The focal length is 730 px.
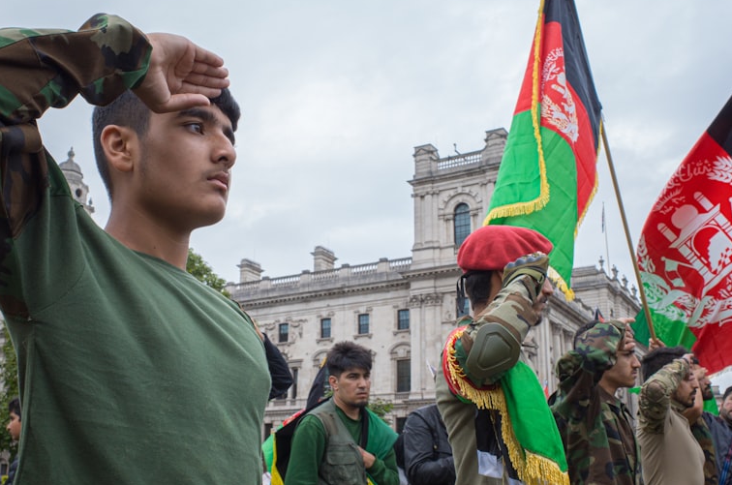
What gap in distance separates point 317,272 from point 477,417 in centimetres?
4690

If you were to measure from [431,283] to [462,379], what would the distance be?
134ft

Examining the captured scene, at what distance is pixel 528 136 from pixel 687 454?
2.86 meters

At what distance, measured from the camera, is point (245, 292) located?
52.2 metres

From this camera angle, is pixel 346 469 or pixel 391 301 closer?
pixel 346 469

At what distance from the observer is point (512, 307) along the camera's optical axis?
9.43ft

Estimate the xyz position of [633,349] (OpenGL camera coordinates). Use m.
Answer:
(1.52, -0.61, -4.09)

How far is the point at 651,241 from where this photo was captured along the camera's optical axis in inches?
281

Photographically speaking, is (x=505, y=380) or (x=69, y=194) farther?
(x=505, y=380)

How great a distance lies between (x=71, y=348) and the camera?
4.68 ft

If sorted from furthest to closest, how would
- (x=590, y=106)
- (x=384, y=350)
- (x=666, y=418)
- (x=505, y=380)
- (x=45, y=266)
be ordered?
(x=384, y=350) → (x=590, y=106) → (x=666, y=418) → (x=505, y=380) → (x=45, y=266)

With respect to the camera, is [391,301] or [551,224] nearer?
[551,224]

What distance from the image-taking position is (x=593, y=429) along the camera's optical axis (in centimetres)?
354

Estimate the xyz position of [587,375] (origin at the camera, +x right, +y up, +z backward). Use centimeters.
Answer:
(106, -64, -347)

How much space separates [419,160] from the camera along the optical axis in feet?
153

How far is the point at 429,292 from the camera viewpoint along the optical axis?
4348 cm

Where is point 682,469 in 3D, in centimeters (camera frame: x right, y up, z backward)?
(187, -135, -427)

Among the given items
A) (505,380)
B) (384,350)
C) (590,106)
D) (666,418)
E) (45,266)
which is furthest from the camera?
(384,350)

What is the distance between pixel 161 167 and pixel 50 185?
0.42 metres

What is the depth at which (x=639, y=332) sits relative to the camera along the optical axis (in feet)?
25.5

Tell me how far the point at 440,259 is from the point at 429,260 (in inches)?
25.8

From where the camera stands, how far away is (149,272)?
1.73 metres

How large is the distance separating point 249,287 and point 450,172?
1737cm
